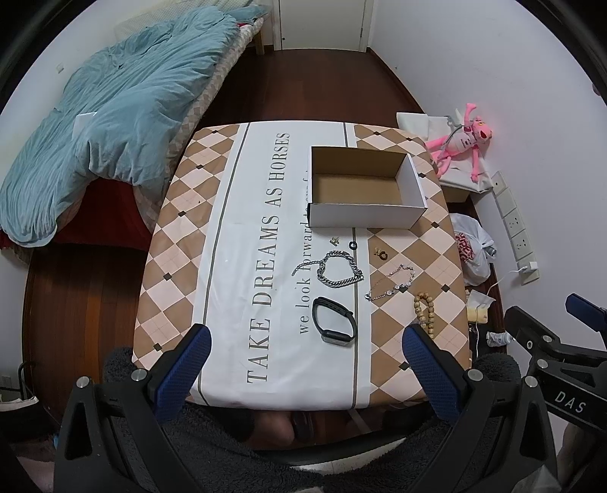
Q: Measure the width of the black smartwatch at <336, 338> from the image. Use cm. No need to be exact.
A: approximately 5 cm
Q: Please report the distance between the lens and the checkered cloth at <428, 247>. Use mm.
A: approximately 364 mm
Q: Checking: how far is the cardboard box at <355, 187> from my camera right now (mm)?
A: approximately 405 mm
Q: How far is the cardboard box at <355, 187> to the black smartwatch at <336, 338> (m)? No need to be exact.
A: approximately 0.26 m
